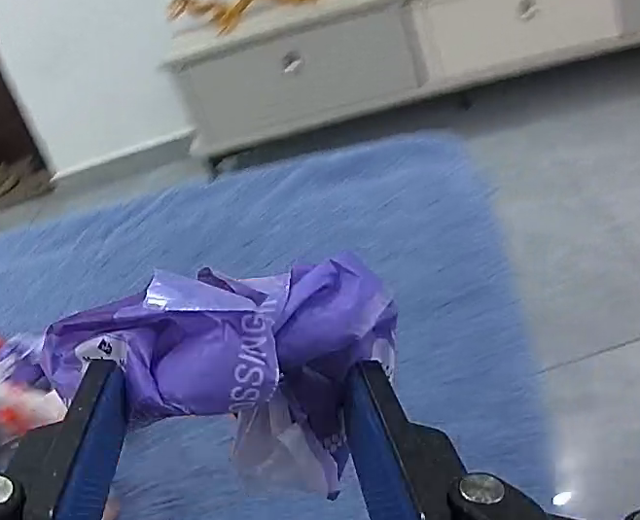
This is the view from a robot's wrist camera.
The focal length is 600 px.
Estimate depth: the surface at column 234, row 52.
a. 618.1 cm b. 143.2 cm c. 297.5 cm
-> b
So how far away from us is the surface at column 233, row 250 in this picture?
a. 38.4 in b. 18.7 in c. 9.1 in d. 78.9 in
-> b
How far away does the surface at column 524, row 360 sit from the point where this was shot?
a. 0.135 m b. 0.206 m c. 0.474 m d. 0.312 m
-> d
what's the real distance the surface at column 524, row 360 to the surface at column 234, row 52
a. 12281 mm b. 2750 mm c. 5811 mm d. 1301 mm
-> d
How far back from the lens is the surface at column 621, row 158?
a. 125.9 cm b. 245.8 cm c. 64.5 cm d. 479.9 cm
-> a
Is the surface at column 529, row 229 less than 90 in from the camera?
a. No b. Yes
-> b
